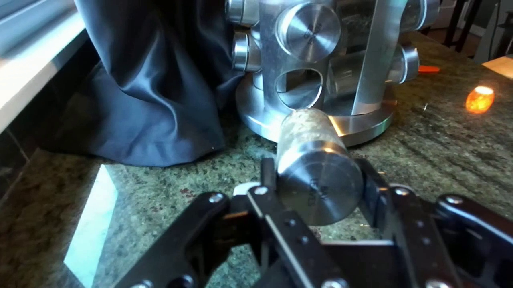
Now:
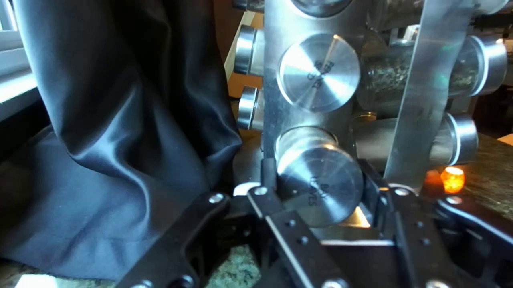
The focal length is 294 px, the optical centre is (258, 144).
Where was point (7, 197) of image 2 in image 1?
[83, 117]
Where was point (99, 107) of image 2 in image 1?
[134, 49]
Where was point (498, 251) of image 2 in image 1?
on the gripper
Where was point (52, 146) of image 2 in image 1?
[103, 80]
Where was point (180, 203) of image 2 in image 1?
[197, 120]
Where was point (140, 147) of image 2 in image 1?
[167, 81]
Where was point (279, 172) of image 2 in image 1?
moved
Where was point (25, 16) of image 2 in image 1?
out of view
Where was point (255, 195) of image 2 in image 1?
on the gripper
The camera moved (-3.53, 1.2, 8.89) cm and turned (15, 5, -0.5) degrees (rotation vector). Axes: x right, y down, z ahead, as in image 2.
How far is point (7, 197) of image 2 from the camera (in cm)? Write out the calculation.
Same point in image 1: (83, 117)
Lens distortion: small
Corrected for the turn = (83, 117) rotated by (-15, -5, 0.5) degrees = (44, 194)
Disparity in x = 44 - 7 = 37 px
Pixels from centre = 44 - 258 = -214 px
Depth = (focal length * move right - pixels from centre * move ahead) / disparity = (294 * (-3.53) - (-214) * 8.89) / 37 = (-1037.82 - (-1902.46)) / 37 = 864.64 / 37 = 23.4 cm
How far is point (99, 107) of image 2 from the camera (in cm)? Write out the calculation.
Same point in image 1: (134, 49)
Lens distortion: small
Corrected for the turn = (134, 49) rotated by (-15, -5, 0.5) degrees = (110, 126)
Disparity in y = 126 - 107 = 19 px
Pixels from centre = 126 - 144 = -18 px
Depth = (focal length * move down - pixels from centre * move ahead) / disparity = (294 * 1.2 - (-18) * 8.89) / 19 = (352.8 - (-160.02)) / 19 = 512.82 / 19 = 27.0 cm
